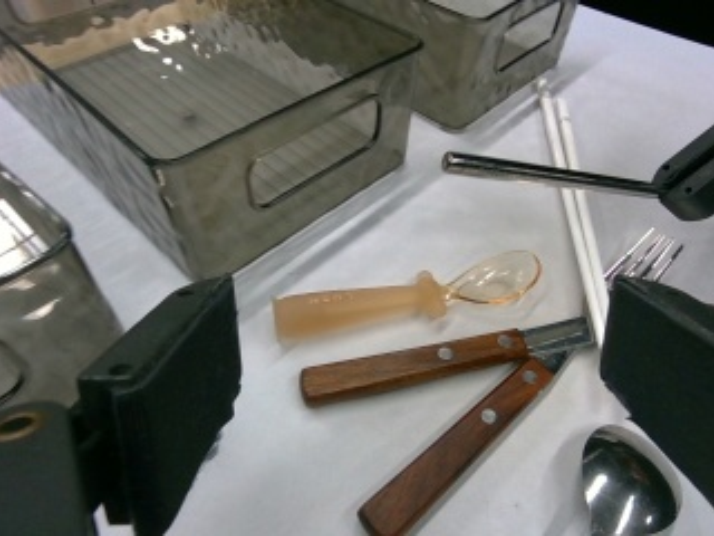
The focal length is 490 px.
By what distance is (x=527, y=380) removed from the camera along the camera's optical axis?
198mm

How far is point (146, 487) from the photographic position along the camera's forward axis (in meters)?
0.067

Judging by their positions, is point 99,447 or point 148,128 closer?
point 99,447

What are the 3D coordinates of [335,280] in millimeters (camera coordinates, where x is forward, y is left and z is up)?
(244, 10, -6)

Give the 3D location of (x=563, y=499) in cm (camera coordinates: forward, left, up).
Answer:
(17.7, -7.8, -8.7)

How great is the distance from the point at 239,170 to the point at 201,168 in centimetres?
1.9

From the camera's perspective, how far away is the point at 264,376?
20.9cm

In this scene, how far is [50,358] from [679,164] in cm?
26.1

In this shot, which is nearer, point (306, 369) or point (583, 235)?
point (306, 369)

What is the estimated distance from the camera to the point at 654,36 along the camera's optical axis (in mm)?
436

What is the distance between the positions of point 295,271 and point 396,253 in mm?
53

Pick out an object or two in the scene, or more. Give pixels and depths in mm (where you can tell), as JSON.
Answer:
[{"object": "small see-through orange spoon", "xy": [402, 300]}, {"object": "fork", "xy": [648, 255], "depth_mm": 256}]

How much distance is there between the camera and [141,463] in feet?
0.215

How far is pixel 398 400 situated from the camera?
0.202 m

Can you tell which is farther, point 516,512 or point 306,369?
point 306,369

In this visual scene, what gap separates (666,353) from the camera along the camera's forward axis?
77 millimetres

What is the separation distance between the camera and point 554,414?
198 millimetres

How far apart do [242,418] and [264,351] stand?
31 mm
